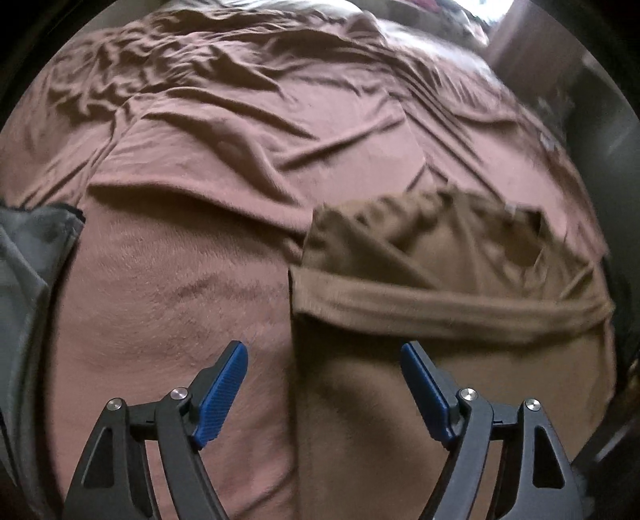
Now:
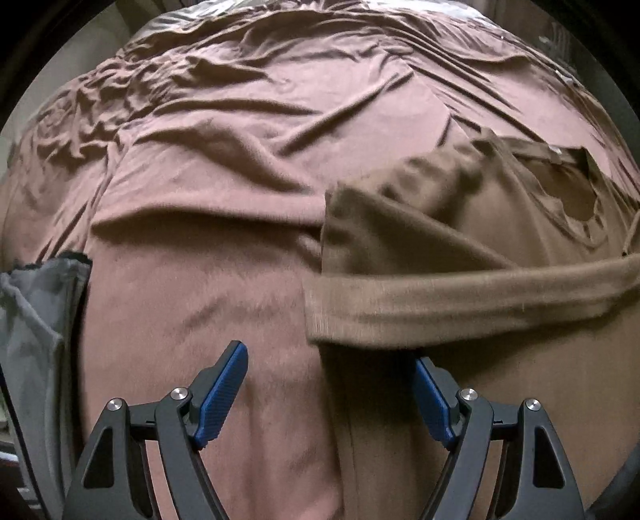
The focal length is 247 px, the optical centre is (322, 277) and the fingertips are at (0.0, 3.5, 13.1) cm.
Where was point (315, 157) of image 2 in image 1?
[307, 178]
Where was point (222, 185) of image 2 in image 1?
[226, 182]
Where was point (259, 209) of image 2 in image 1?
[257, 210]
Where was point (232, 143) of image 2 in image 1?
[241, 147]
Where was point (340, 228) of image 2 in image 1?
[321, 238]
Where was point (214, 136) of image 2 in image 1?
[226, 136]
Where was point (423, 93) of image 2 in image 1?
[407, 139]
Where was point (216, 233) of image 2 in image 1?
[215, 221]
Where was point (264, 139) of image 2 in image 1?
[268, 151]
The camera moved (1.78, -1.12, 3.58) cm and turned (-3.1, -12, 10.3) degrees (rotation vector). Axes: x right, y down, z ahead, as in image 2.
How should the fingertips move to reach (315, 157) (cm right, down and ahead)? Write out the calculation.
In image 1: (307, 178)
Lens distortion: too large to triangulate
Depth by eye ~ 16.4 cm
Right of the camera ~ -0.5 cm
Down from the camera ~ -8.7 cm
Offset = (right, down, depth) - fingertips = (-0.5, -8.7, 16.4) - (0.0, 3.5, 13.1) = (-0.5, -12.2, 3.3) cm
Between the fingers? no
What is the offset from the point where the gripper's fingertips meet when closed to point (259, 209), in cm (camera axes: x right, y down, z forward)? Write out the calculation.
In image 1: (257, 210)
Lens distortion: small
With the camera's turn undone = (257, 210) rotated by (3.1, 12, -10.3) degrees = (298, 206)
Parallax in x = 298 - 259 = 39 px
Pixels from centre = 298 - 322 = -24 px
Depth = (focal length * move right - pixels from centre * move ahead) / parallax = (247 * 1.78 - (-24) * 3.58) / 39 = (439.66 - (-85.92)) / 39 = 525.58 / 39 = 13.5 cm
Right of the camera ~ -3.6 cm
Down from the camera ~ -3.9 cm
Offset = (right, down, depth) - fingertips = (-3.6, -3.9, 13.5) - (0.0, 3.5, 13.1) = (-3.6, -7.4, 0.4) cm
Between the fingers? no
